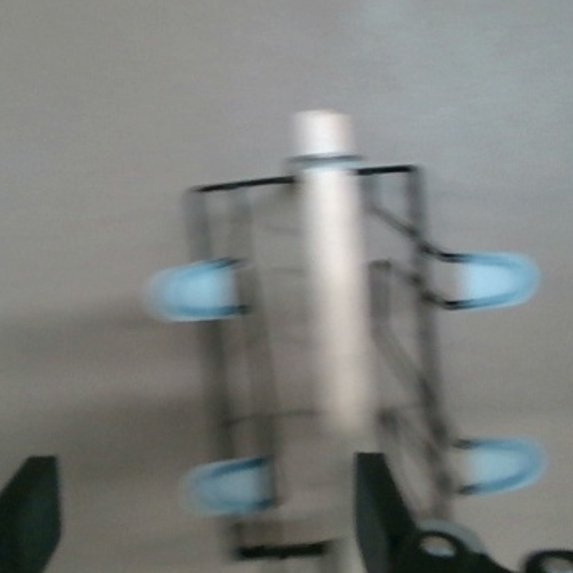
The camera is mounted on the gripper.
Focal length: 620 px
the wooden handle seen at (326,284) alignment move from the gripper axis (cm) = 4.1 right; 3.9 up
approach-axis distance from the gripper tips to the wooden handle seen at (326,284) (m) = 0.078
